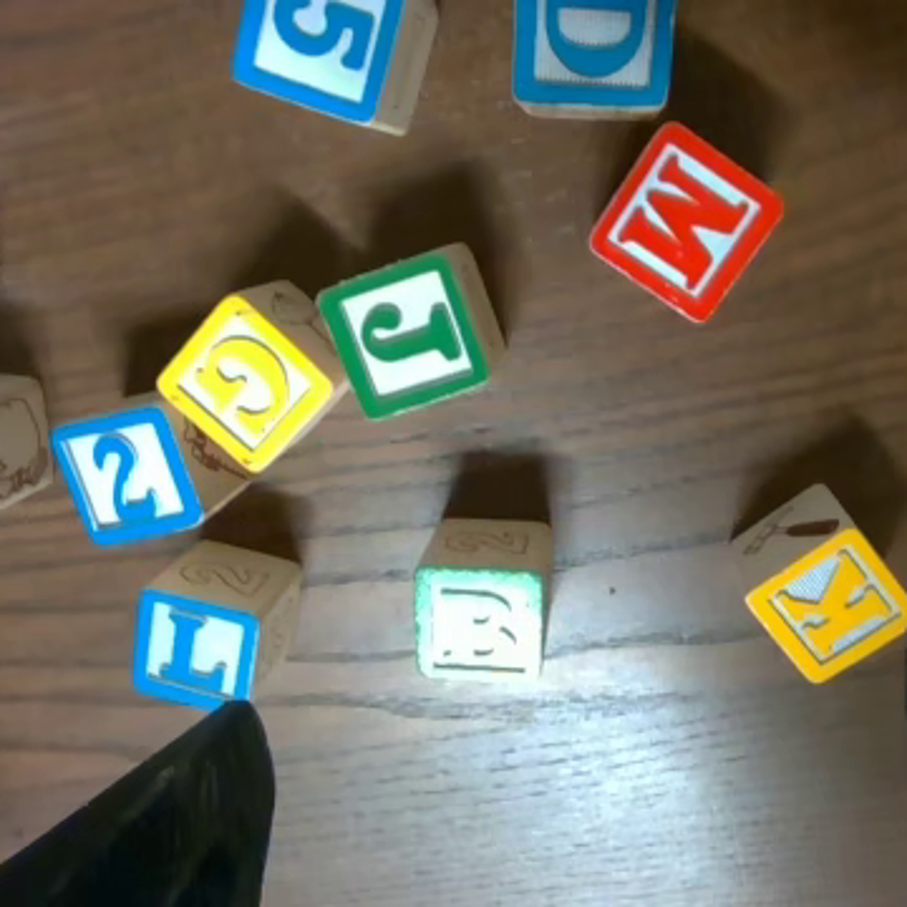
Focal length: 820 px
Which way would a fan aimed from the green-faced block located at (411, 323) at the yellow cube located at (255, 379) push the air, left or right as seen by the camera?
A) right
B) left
B
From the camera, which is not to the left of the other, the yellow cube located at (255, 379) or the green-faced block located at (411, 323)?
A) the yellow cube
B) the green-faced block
B
